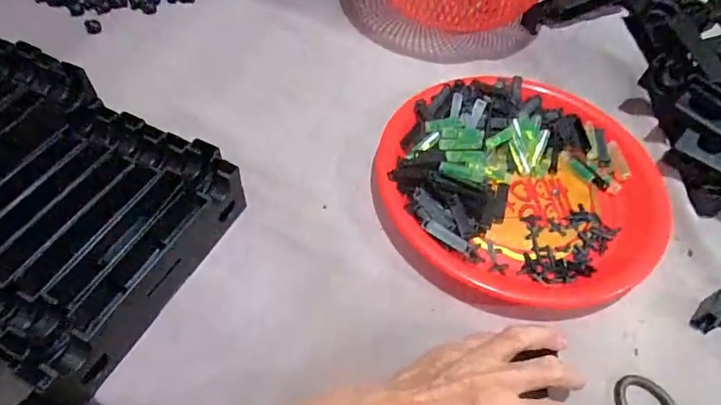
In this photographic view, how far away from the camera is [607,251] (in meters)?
0.42

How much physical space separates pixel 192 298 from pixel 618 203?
39.1cm

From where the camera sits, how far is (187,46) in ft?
1.81

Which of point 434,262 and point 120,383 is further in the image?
point 434,262

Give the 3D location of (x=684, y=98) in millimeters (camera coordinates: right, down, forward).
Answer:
(317, -101, 466)

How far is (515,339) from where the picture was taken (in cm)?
31.8

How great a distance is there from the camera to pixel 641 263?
398mm

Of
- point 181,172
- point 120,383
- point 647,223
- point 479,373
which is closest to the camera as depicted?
point 479,373

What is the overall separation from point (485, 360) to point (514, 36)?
0.43 metres

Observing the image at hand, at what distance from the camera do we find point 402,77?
1.840ft

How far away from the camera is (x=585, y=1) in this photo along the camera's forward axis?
609mm

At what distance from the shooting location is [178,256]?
371 millimetres

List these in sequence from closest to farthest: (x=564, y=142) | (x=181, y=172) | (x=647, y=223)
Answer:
(x=181, y=172) < (x=647, y=223) < (x=564, y=142)

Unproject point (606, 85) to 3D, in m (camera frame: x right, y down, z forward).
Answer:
(0.285, -0.136, 0.552)

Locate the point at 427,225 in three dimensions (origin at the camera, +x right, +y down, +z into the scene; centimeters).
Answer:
(5.7, 1.9, 40.4)

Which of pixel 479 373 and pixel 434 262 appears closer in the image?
pixel 479 373

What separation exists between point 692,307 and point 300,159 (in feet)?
1.20

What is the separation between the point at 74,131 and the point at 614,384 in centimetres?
47.9

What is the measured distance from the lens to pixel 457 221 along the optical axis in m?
0.41

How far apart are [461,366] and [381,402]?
0.06 meters

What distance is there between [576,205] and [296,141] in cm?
27.8

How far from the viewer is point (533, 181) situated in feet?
1.51

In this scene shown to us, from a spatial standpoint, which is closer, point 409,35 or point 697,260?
point 697,260
